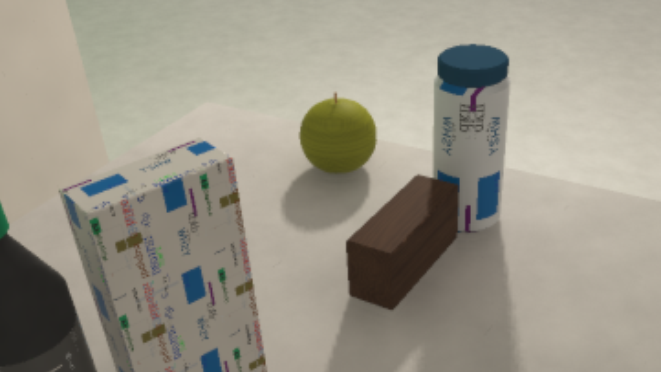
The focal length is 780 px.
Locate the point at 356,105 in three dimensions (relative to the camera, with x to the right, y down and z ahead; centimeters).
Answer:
(2.6, -7.7, 76.9)

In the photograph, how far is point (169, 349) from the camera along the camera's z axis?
47.4cm

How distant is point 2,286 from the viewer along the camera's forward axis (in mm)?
402

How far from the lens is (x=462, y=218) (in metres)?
0.67

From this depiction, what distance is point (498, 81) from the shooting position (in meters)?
0.62

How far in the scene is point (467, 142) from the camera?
635 millimetres

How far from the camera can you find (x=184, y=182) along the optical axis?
0.44 m

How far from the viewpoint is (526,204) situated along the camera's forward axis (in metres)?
0.72

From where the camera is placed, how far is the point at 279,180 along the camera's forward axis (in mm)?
788

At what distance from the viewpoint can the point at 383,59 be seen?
2810 millimetres
